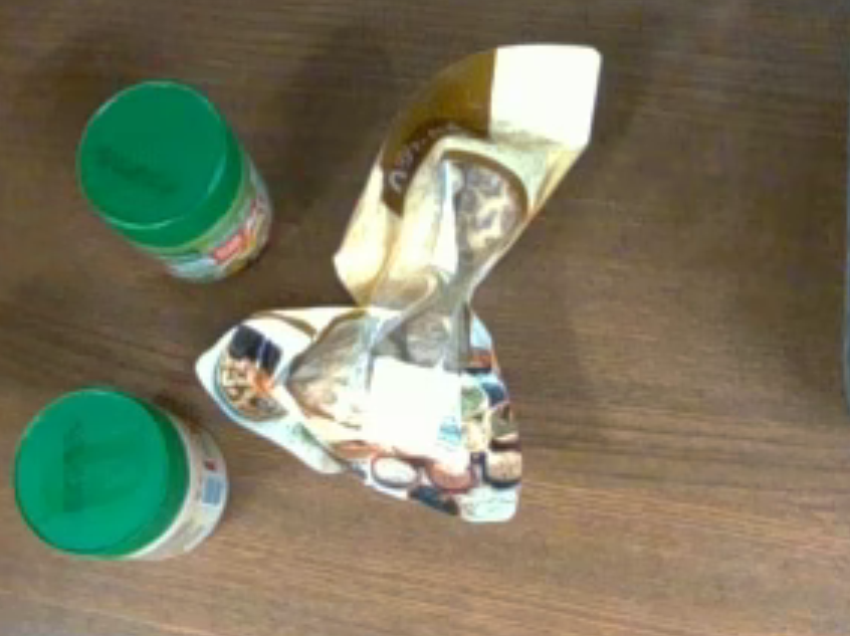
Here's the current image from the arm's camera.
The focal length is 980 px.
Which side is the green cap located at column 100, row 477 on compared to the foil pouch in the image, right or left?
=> left
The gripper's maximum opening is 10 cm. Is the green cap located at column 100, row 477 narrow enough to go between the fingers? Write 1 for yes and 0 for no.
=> 1
